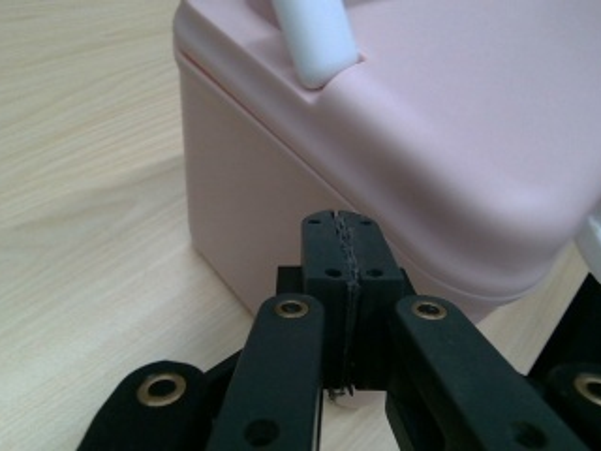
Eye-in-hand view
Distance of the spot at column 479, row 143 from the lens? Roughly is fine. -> Around 11 centimetres.
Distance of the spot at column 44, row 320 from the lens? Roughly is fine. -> Around 21 centimetres.
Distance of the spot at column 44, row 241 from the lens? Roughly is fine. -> Around 23 centimetres.
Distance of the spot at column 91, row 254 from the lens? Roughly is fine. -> Around 23 centimetres.
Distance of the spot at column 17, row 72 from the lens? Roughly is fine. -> Around 32 centimetres.
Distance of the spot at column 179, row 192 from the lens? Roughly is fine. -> Around 27 centimetres.
